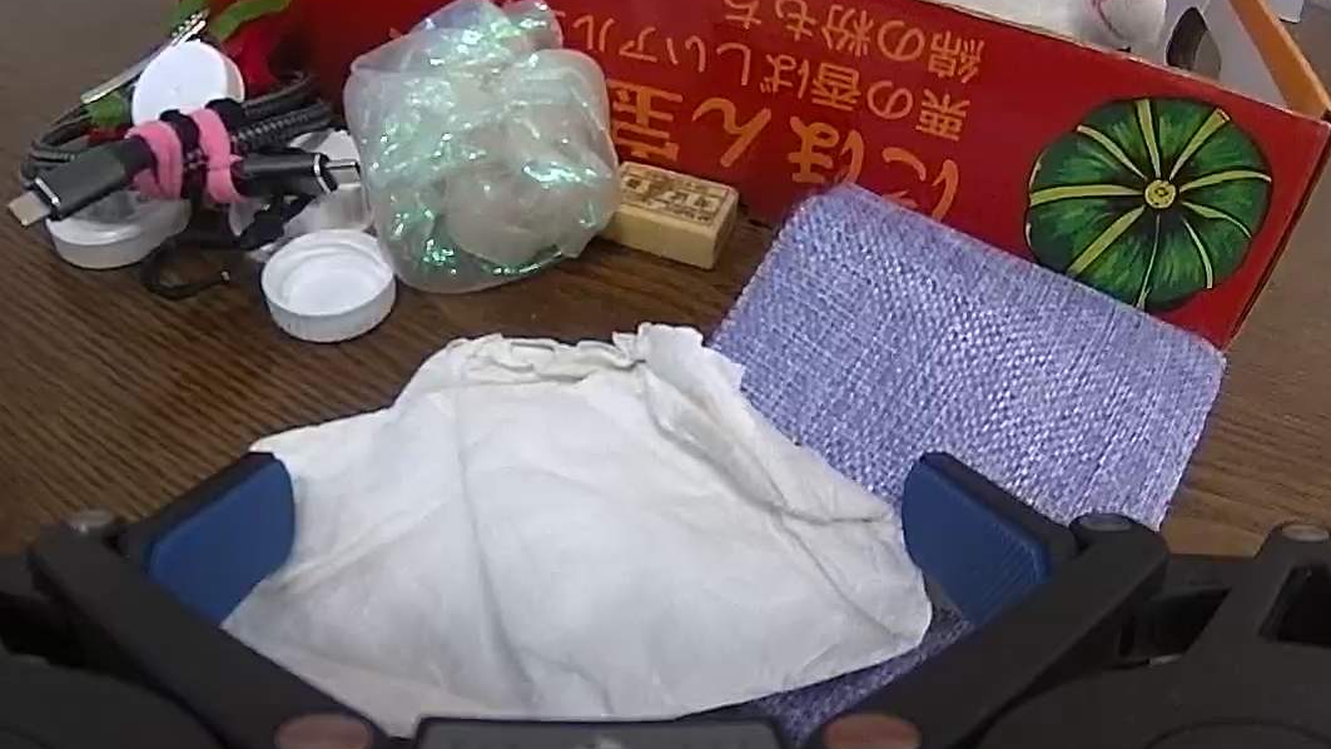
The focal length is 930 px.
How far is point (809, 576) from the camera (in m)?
0.123
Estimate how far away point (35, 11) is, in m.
0.354
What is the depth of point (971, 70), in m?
0.190
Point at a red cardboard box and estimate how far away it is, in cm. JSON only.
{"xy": [852, 82], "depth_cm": 20.4}
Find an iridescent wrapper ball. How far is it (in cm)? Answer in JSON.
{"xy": [482, 143], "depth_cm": 18.6}
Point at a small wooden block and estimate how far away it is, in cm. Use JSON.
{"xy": [675, 204], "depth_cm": 22.6}
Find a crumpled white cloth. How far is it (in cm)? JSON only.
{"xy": [587, 556], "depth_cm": 12.2}
